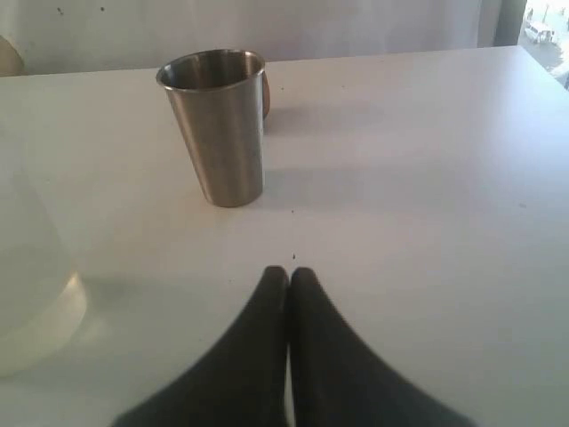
Question: Tell me the distance from the viewpoint to point x=46, y=341. Measure in centimeters. Don't use digits.
Answer: thirty centimetres

Question: Taking depth into account, what's the distance between point x=176, y=44 and point x=508, y=20? Measure in centimeters. Don't use digits.
Answer: fifty-five centimetres

Question: At what distance from the camera does point x=419, y=35 appear? Measure in centimeters. Don't use digits.
Answer: seventy-two centimetres

Question: dist point x=419, y=35 to point x=436, y=157? Measure in centimeters. Don't use digits.
Answer: thirty-six centimetres

Question: When you look at this picture and think about how far things are from the camera, which would you say is nearer, point x=436, y=157 or point x=404, y=16?
Answer: point x=436, y=157

Question: Give me the range from the camera to point x=380, y=14. Measure in centimeters. Don't use digits.
Answer: seventy centimetres

Question: Where along the depth axis is point x=176, y=44, counting from the camera? Measure in centimeters. Don't use digits.
Answer: seventy-four centimetres

Question: Estimate depth: point x=508, y=20. Measure in centimeters. Don't use digits.
Answer: seventy-three centimetres

